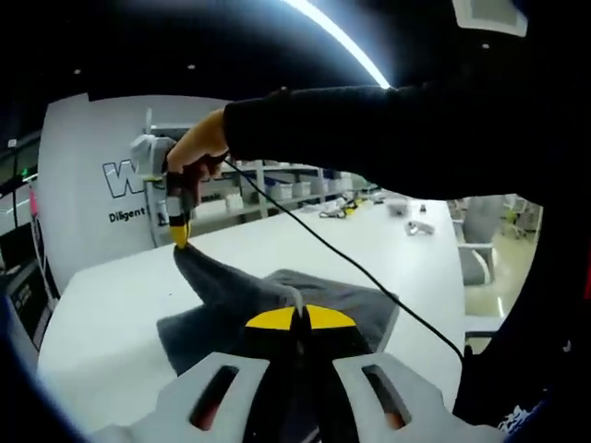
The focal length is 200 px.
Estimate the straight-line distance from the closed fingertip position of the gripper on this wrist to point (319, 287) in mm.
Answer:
306

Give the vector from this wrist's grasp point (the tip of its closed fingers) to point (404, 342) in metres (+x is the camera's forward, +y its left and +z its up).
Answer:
(0.093, -0.159, -0.130)

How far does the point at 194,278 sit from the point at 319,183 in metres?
3.372

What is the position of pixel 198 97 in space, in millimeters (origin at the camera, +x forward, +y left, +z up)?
(2281, 1552, 1898)

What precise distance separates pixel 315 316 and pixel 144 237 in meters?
2.233

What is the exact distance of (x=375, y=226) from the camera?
870 mm

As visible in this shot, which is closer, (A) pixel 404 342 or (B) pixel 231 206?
(A) pixel 404 342

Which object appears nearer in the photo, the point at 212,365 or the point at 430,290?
the point at 212,365

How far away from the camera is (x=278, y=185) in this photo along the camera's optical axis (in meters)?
3.010

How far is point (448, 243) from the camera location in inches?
21.40

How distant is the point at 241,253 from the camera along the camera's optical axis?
69.1 cm

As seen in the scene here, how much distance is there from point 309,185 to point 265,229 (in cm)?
260.5

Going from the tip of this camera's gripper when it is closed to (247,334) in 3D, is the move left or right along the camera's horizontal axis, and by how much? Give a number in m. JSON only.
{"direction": "left", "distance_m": 0.022}

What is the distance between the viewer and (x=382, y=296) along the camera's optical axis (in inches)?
13.64

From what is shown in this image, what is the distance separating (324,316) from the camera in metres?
0.100

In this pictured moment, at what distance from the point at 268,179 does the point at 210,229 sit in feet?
4.568

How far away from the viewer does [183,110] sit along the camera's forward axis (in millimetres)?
2145

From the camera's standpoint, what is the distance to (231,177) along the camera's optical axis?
2868 mm

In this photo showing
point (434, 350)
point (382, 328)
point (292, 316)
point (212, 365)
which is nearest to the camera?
point (212, 365)

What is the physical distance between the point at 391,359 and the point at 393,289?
1.197ft

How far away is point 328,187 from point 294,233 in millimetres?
3106

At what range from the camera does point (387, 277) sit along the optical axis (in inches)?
16.57

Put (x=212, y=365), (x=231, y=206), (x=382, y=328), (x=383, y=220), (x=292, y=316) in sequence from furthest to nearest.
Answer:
(x=231, y=206) > (x=383, y=220) > (x=382, y=328) > (x=292, y=316) > (x=212, y=365)

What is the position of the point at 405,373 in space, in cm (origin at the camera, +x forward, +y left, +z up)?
(4.5, -3.7, -5.3)

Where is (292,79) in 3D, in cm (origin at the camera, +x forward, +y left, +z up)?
(258.5, 11.1, 228.6)

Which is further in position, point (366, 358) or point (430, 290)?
point (430, 290)

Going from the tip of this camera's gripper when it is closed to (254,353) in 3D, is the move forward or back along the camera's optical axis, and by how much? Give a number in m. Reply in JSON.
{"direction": "back", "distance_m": 0.059}
